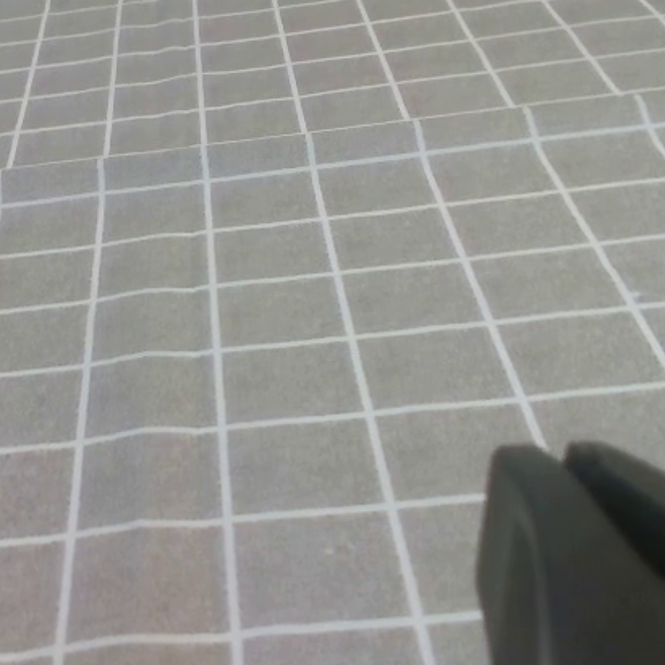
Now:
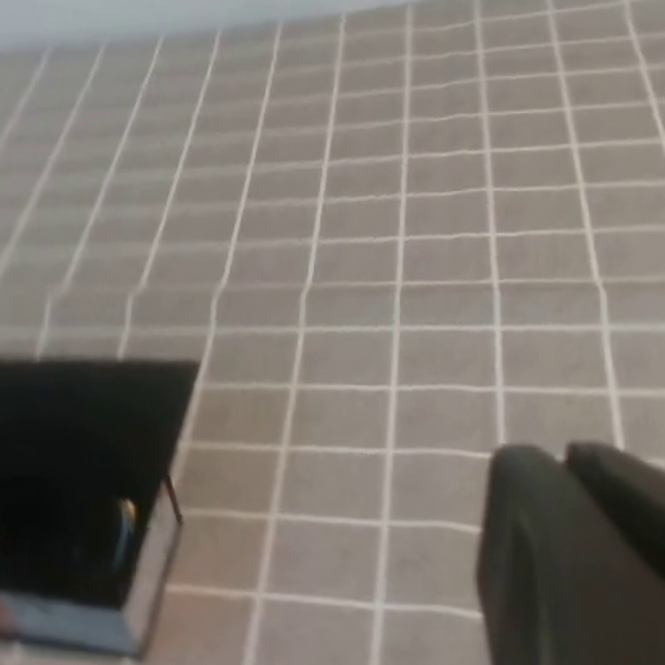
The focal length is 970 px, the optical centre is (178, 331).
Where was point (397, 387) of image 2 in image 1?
[101, 244]
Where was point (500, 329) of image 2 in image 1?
[209, 181]
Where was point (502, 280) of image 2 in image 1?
[211, 143]
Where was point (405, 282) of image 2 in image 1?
[111, 155]
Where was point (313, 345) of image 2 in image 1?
[10, 219]
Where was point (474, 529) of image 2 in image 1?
[184, 358]
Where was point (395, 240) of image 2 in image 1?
[103, 123]
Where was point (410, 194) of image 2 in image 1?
[119, 85]
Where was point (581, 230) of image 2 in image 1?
[289, 98]
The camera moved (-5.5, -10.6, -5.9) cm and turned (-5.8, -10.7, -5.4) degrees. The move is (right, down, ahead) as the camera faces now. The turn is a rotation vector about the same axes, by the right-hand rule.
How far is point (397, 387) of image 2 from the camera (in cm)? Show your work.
Same point in image 1: (101, 244)
Lens distortion: small
Without the rotation = (101, 244) rotated by (5.8, 10.7, 5.4) degrees = (296, 145)
Shift in y = 145 - 387 = -242 px
Pixels from centre = 145 - 331 = -186 px
Depth = (focal length × move down - pixels from centre × move ahead) / shift = (970 × (-10.6) - (-186) × (-5.9)) / (-242) = (-10282 - 1097.4) / (-242) = -11379.4 / (-242) = 47.0 cm
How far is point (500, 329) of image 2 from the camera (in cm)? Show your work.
Same point in image 1: (209, 181)
Lens distortion: small
Without the rotation = (209, 181) rotated by (5.8, 10.7, 5.4) degrees = (416, 86)
Shift in y = 86 - 329 = -243 px
Pixels from centre = 86 - 331 = -245 px
Depth = (focal length × move down - pixels from centre × move ahead) / shift = (970 × (-10.6) - (-245) × (-5.9)) / (-243) = (-10282 - 1445.5) / (-243) = -11727.5 / (-243) = 48.3 cm
